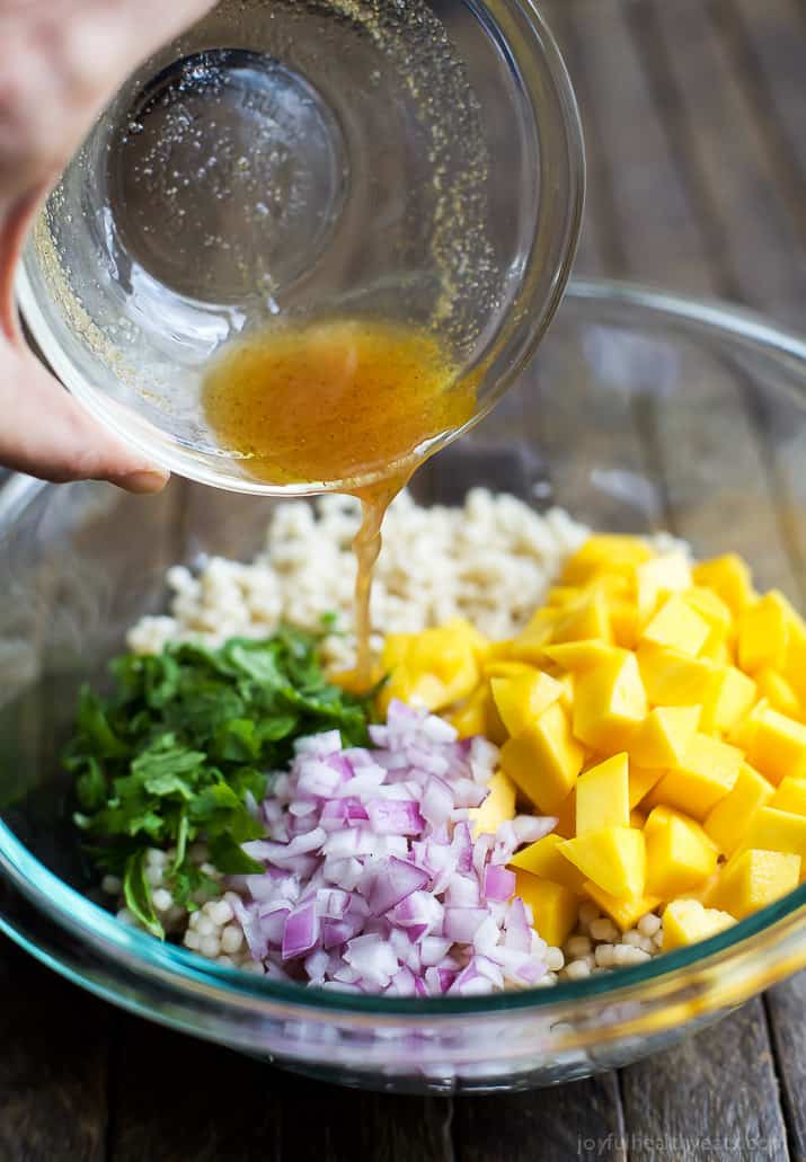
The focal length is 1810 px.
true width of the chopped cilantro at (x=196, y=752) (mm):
78
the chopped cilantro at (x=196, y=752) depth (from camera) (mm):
441
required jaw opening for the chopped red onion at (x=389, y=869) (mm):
72
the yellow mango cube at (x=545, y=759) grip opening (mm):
19
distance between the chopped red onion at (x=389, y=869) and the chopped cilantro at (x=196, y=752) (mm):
68
